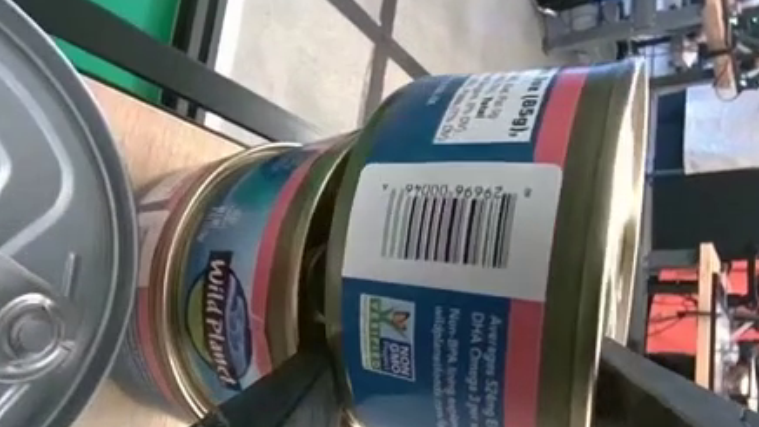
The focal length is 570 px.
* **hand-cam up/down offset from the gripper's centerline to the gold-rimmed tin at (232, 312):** up by 8mm
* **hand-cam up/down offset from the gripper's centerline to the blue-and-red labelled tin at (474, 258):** up by 28mm
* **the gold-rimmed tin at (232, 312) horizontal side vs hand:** left
